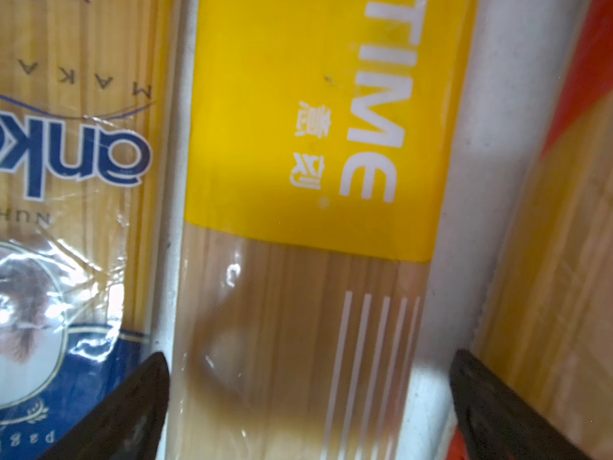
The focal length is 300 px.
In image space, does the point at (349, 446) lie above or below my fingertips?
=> The point at (349, 446) appears below the fingertips in the picture.
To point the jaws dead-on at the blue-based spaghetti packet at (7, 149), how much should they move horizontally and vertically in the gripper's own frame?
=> The gripper should go 88 mm to the left and 58 mm up.
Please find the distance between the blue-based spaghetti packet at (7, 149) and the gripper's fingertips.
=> About 109 mm straight-line.
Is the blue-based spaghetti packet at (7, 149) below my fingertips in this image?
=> No.
